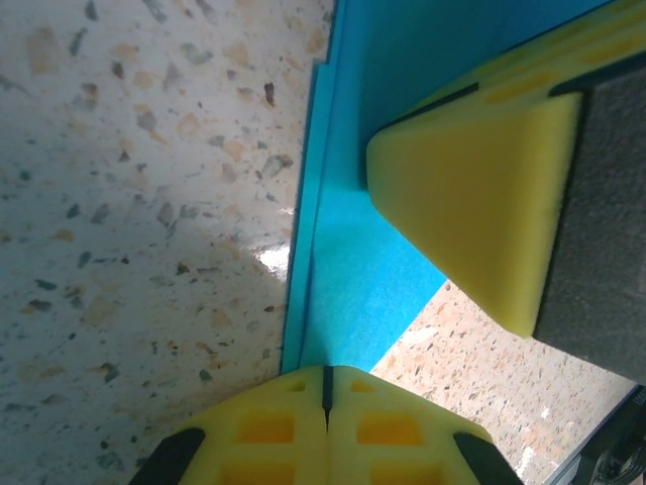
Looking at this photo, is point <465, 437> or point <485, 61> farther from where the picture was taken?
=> Point <485, 61>.
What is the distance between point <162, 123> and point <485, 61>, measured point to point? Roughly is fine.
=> 7 centimetres.
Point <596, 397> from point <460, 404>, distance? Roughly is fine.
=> 18 centimetres.
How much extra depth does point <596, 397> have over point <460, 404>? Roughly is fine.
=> 11 centimetres.
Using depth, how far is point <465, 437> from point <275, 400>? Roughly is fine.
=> 3 centimetres.
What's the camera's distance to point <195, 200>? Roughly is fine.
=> 6 centimetres.
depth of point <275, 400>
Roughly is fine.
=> 7 centimetres.
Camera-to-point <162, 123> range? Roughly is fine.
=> 6 centimetres.
